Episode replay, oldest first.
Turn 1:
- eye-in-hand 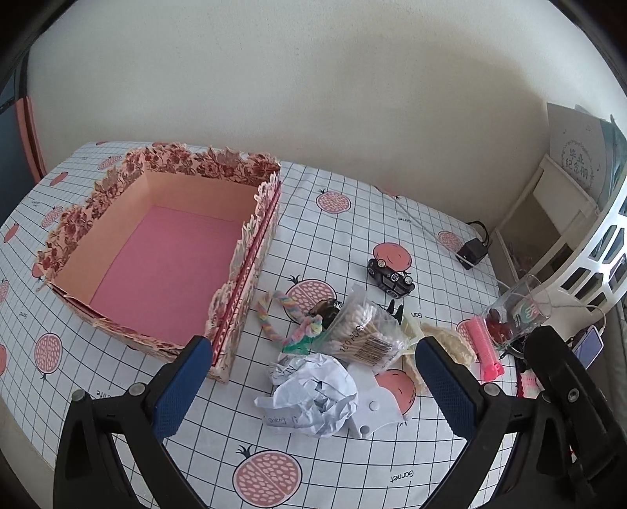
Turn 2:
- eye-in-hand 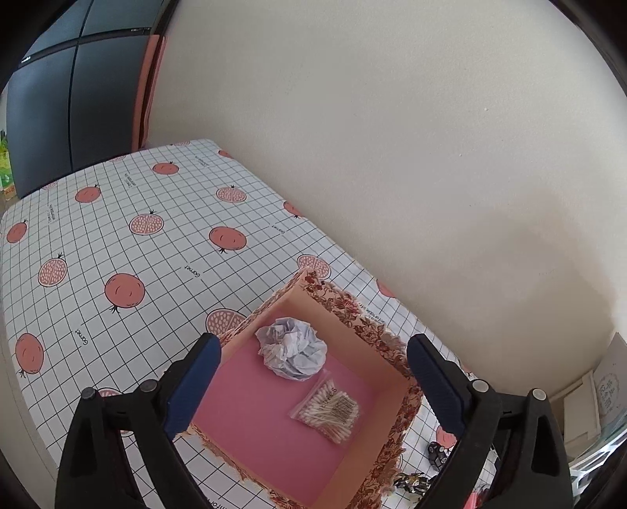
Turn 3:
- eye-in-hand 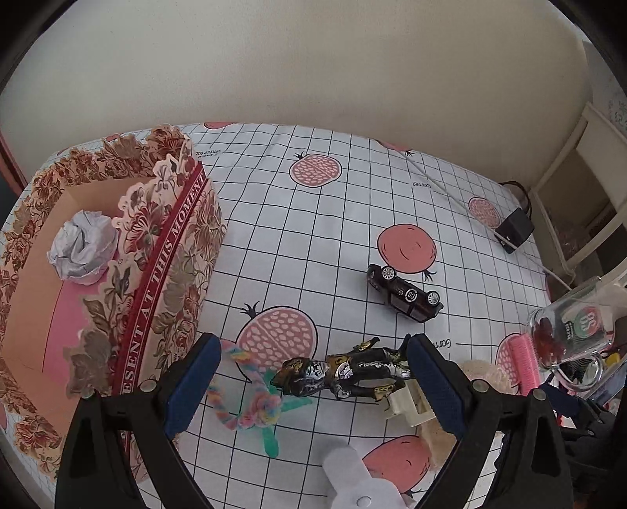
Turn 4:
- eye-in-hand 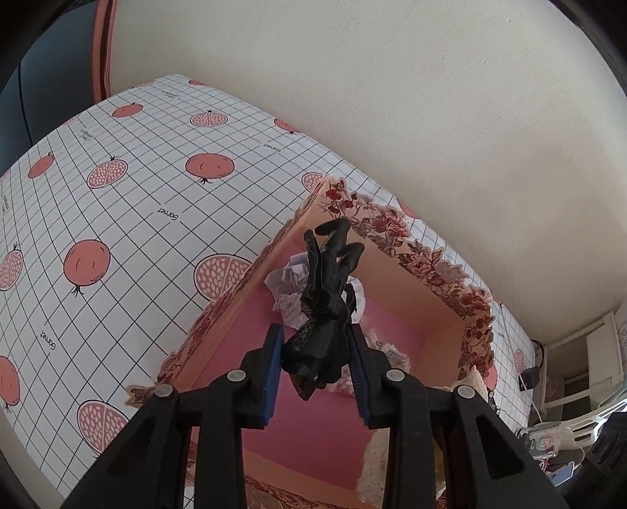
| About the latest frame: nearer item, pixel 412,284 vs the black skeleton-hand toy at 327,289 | The black skeleton-hand toy at 327,289 |
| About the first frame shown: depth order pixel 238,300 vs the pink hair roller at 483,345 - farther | The pink hair roller at 483,345 |
